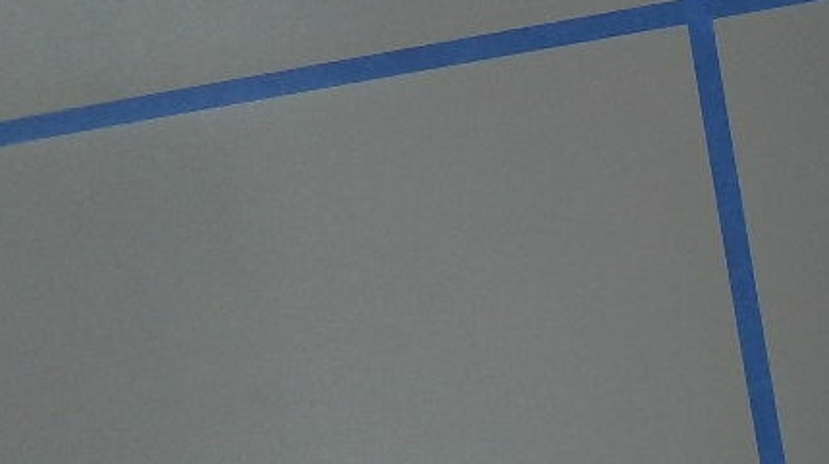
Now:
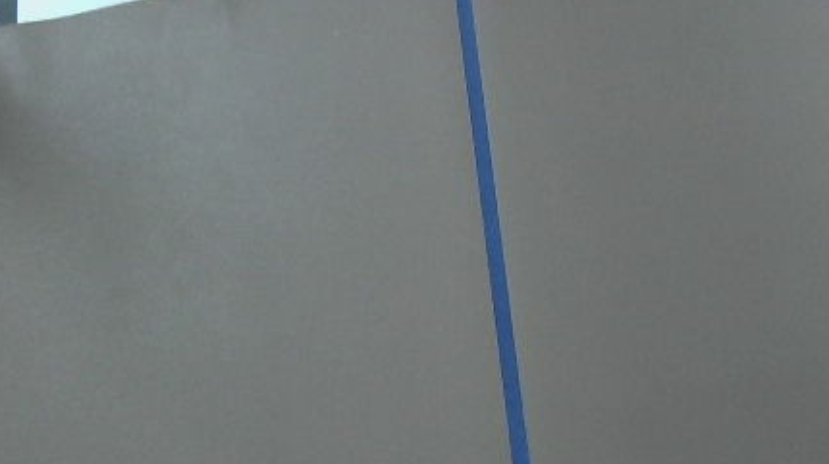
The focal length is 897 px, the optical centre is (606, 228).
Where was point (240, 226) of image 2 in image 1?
out of view
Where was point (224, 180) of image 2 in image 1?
out of view
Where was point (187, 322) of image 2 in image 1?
out of view
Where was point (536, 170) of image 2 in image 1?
out of view
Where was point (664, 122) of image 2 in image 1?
out of view
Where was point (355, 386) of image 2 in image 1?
out of view
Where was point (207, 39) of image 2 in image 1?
out of view
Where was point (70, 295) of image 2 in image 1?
out of view
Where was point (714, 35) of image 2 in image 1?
out of view
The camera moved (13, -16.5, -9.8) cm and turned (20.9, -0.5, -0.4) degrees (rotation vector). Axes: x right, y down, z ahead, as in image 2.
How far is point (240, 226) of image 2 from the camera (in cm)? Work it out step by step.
Same point in image 1: out of view, so can't triangulate
Depth: about 52.4 cm
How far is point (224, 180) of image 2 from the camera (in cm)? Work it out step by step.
Same point in image 1: out of view, so can't triangulate
Depth: about 53.3 cm
